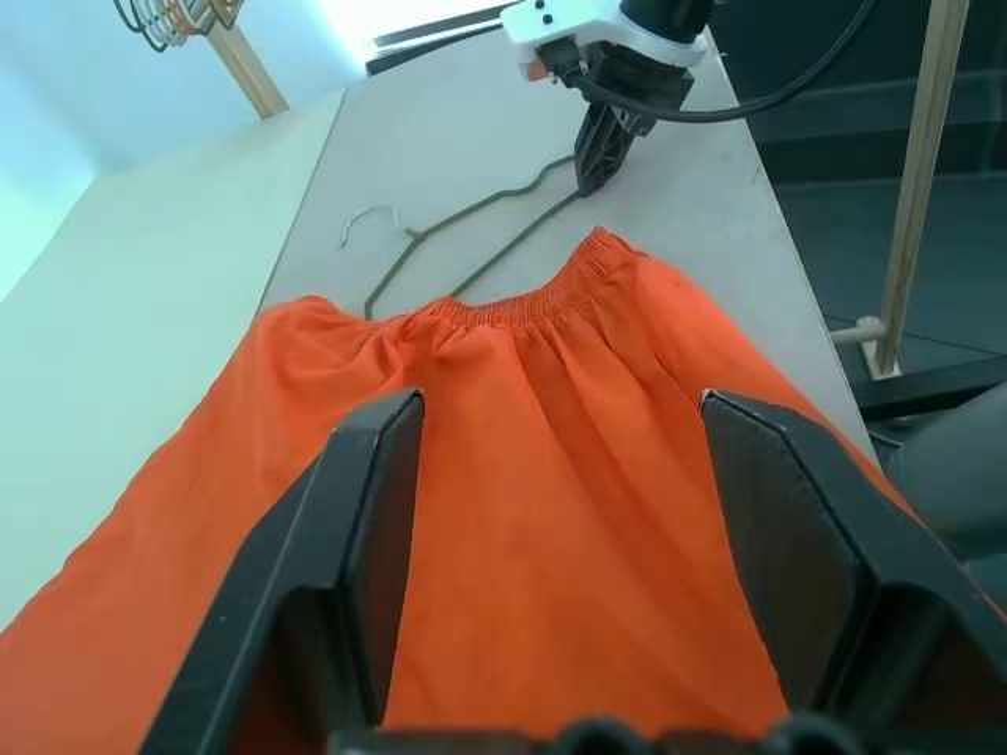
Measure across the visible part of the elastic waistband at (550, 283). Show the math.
Real size ≈ 10.7 cm
Edge pixels: (459, 325), (631, 247)
Size in pixels = √((631 − 459)² + (325 − 247)²) = 189 px
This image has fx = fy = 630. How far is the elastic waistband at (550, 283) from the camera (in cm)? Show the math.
Distance from the camera = focal length × real size / size in pixels = 630 × 10.7 / 189 = 35.7 cm
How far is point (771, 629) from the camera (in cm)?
7.8
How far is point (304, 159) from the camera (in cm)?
65.4
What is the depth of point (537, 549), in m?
0.250
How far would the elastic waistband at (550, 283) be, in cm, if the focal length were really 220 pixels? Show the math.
Distance from the camera = focal length × real size / size in pixels = 220 × 10.7 / 189 = 12.5 cm
